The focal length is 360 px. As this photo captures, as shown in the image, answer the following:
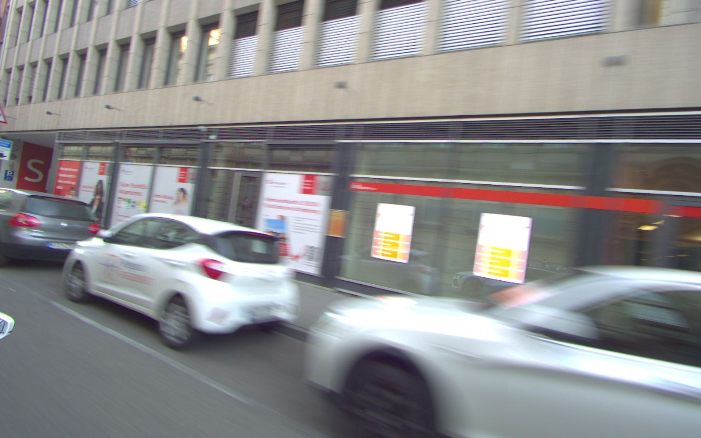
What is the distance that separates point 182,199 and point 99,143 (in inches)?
226

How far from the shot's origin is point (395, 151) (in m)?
8.74

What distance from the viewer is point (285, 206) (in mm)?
9494

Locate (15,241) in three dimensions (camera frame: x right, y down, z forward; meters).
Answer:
(-6.15, 0.23, 6.59)

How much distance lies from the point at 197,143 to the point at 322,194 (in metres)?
5.06

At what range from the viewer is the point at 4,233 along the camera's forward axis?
21.9ft

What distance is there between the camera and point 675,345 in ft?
9.44

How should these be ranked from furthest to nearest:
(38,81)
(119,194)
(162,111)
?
(38,81), (119,194), (162,111)

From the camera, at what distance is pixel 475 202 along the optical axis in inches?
303

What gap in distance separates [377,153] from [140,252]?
5945 millimetres

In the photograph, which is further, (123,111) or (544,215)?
(123,111)

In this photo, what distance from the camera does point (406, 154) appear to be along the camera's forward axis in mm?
8661

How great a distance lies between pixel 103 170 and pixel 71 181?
2.58 metres

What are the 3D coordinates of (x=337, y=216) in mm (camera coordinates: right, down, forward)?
(-345, -292, 8619)

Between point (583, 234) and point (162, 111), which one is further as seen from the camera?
point (162, 111)

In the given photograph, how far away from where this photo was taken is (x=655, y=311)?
299cm

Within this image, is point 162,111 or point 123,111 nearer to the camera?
point 162,111

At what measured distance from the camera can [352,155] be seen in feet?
28.2

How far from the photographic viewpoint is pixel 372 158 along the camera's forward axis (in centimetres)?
909

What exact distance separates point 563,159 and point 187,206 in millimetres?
10382

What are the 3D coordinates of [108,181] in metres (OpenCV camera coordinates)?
(-9.33, -1.72, 13.80)

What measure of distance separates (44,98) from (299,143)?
17296mm

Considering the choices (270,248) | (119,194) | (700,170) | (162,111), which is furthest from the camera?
(119,194)
